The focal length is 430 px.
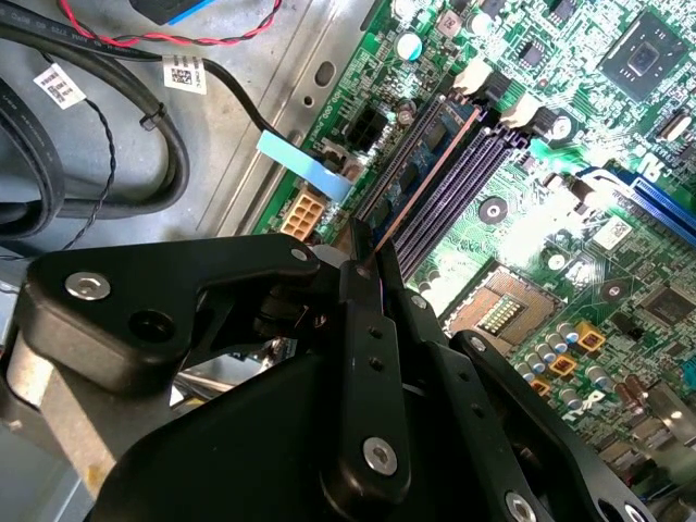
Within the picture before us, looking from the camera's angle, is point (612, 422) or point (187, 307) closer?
point (187, 307)

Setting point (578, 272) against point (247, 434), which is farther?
point (578, 272)

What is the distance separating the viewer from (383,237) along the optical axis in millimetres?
150

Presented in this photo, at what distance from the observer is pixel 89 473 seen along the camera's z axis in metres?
0.06

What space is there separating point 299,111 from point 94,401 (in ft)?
0.43

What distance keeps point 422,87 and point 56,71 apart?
0.13 metres

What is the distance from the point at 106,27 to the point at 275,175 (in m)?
0.08

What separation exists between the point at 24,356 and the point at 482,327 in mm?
181

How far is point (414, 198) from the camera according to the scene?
15.9 centimetres

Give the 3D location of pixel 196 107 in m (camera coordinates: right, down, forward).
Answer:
(-0.060, -0.061, 0.171)

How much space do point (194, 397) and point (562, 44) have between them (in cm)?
22.6

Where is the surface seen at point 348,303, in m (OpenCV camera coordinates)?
(0.000, 0.010, 0.101)

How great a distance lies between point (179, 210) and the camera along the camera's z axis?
0.19 meters

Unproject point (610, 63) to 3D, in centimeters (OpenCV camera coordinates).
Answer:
(9.4, -7.0, 15.1)

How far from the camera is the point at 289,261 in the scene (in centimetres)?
10.5

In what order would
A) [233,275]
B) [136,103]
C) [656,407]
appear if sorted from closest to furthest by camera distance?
[233,275], [136,103], [656,407]

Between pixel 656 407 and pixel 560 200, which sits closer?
pixel 560 200

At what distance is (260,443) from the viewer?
0.06 m

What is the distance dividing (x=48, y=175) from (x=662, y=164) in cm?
23.1

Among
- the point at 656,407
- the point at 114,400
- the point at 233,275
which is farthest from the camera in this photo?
the point at 656,407

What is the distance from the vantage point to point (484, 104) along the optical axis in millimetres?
145

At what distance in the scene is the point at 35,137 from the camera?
0.14 m

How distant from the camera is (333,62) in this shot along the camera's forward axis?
159 mm
